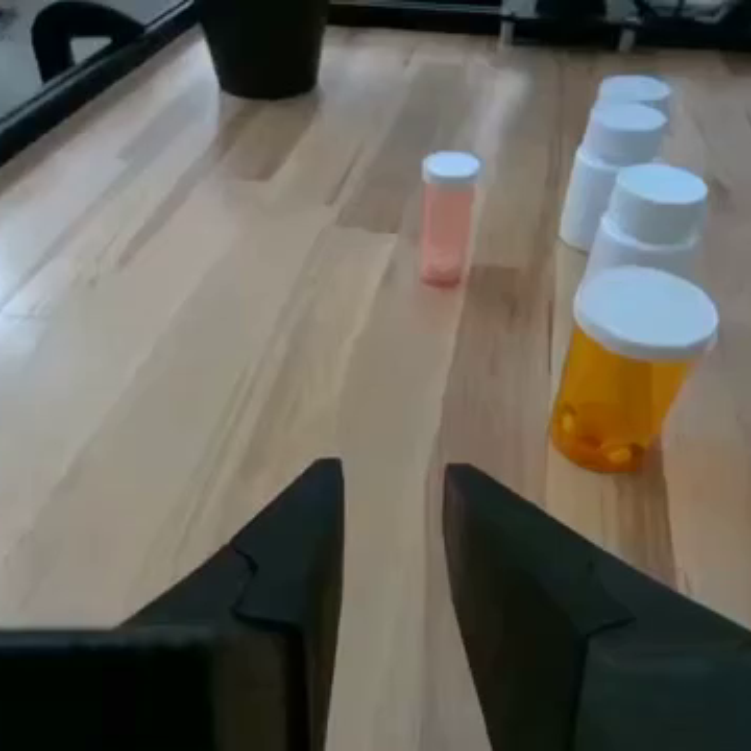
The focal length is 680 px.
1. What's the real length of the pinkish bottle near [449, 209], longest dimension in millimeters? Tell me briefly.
My estimate is 65mm.
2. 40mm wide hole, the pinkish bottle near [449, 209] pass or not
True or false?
true
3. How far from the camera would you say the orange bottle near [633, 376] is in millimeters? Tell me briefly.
Looks like 218mm.
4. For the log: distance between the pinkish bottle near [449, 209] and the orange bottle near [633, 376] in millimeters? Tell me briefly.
roughly 131mm
